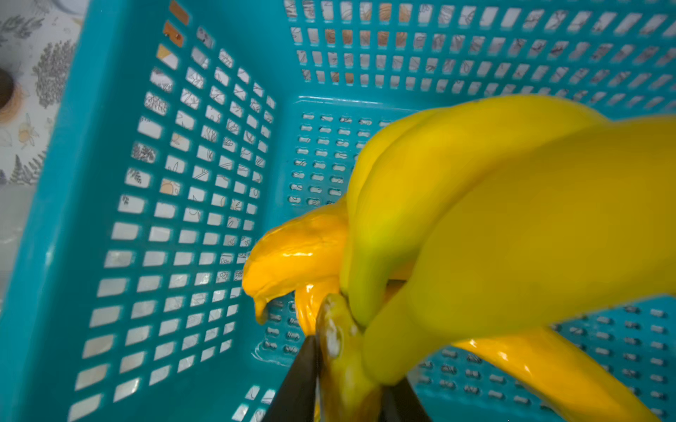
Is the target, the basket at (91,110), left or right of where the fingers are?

left

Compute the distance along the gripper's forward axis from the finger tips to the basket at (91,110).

Roughly 30 millimeters.

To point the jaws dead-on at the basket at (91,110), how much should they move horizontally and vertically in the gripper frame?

Left: 93 millimeters, up: 81 millimeters.

